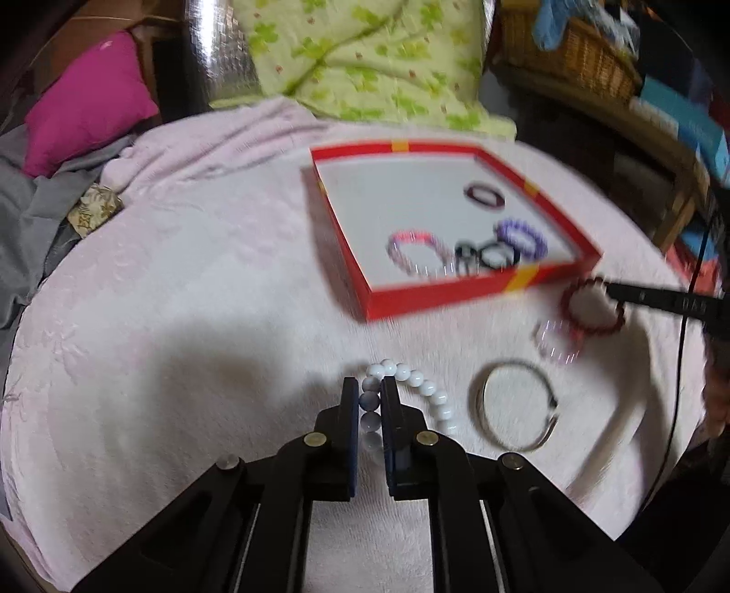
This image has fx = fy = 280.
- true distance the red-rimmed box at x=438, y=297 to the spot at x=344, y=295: 0.07 m.
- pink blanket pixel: x=182, y=319
